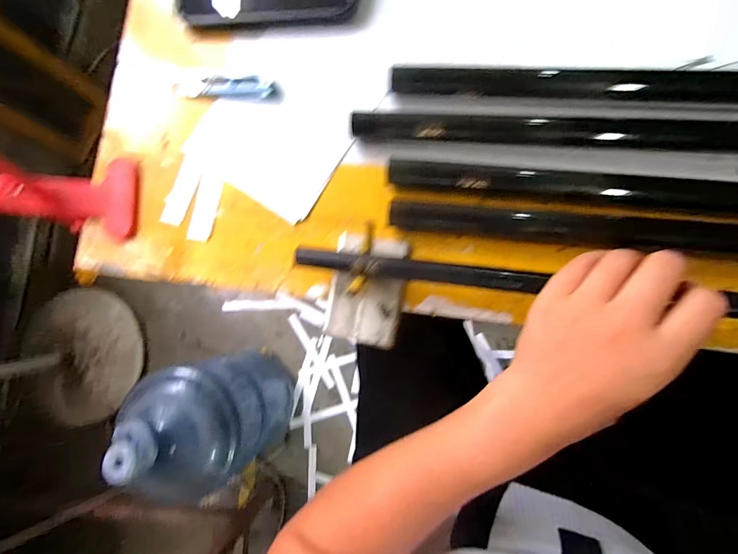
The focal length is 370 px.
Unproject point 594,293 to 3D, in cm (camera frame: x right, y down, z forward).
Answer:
(13.1, 0.9, 21.5)

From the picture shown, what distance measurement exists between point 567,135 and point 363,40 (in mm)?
186

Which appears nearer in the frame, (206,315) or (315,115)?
(315,115)

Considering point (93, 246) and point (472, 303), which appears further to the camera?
point (93, 246)

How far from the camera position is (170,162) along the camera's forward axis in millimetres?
330

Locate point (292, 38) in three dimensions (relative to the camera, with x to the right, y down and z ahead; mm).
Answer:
(-66, -208, 321)

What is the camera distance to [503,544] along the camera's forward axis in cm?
32.0

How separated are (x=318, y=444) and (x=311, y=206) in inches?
34.24

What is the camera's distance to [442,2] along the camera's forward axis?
1.020 feet

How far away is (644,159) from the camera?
10.82 inches

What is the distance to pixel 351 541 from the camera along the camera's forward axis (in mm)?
262

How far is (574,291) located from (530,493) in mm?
246

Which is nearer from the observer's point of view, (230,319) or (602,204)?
(602,204)

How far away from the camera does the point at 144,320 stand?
1073 mm

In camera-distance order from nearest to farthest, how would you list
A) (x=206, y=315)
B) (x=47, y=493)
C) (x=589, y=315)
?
1. (x=589, y=315)
2. (x=206, y=315)
3. (x=47, y=493)

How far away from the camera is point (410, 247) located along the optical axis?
0.289 m

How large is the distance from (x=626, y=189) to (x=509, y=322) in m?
0.133

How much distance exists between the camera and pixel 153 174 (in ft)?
1.086

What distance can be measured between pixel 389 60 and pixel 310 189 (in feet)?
0.419

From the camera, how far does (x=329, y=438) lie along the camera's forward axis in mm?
1003

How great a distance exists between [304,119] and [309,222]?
91mm

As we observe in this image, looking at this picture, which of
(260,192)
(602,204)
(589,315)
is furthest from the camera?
(260,192)

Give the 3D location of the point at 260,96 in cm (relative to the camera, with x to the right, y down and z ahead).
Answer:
(-9.4, -15.7, 31.9)
